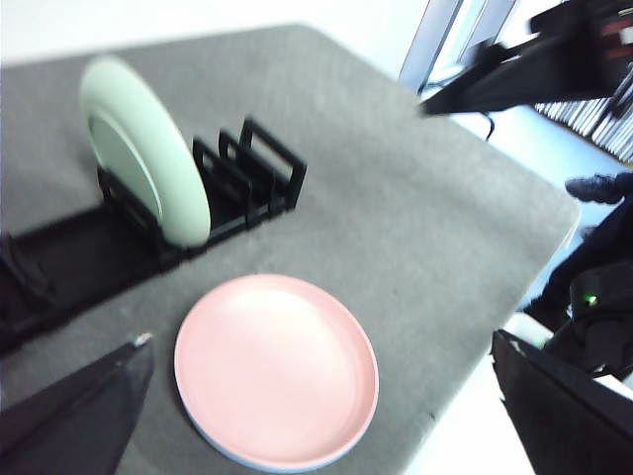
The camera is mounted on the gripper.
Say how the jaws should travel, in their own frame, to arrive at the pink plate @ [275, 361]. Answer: 5.2 cm left, 21.3 cm down and 28.8 cm forward
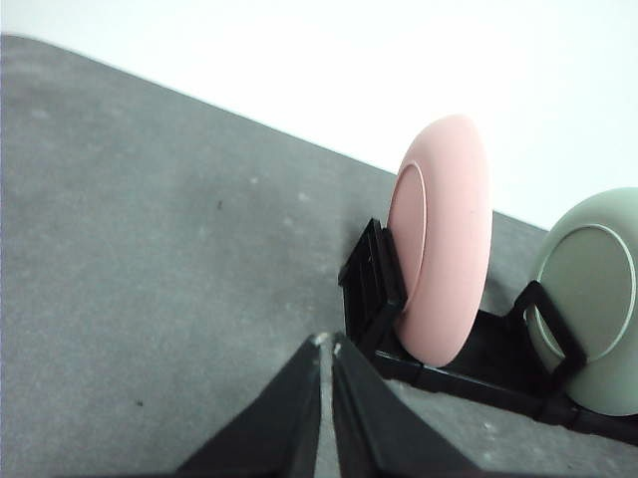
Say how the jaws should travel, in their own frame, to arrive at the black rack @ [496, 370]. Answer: 16.2 cm right, 19.9 cm down and 25.8 cm forward
